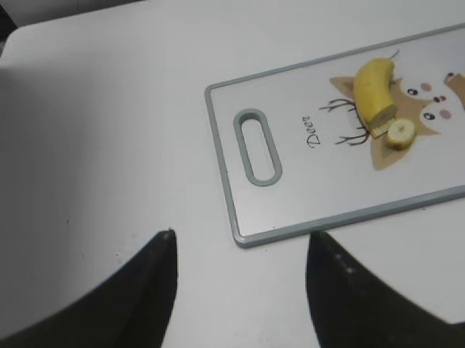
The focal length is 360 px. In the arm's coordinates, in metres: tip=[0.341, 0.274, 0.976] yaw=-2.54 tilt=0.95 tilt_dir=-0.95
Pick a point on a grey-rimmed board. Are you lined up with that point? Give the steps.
Grey-rimmed board: pixel (251, 240)
Going straight down, the gripper lands at: (244, 345)
Gap right in the picture ≈ 0.007 m
Gap up in the picture ≈ 0.086 m
Picture right, in the arm's axes = (cos(yaw), sin(yaw)) = (cos(-2.54), sin(-2.54)) = (-0.824, -0.566)
Picture up, in the arm's axes = (-sin(yaw), cos(yaw)) = (0.566, -0.824)
Move = gap right × picture right + gap up × picture up = 0.007 × (-0.824, -0.566) + 0.086 × (0.566, -0.824) = (0.043, -0.075) m
New position = tip + move = (0.341, 0.274) + (0.043, -0.075) = (0.384, 0.199) m
Length of the move = √(0.043² + (-0.075)²) = 0.086 m
Lined up (within 0.02 m)? 0.086 ≥ 0.02, so no
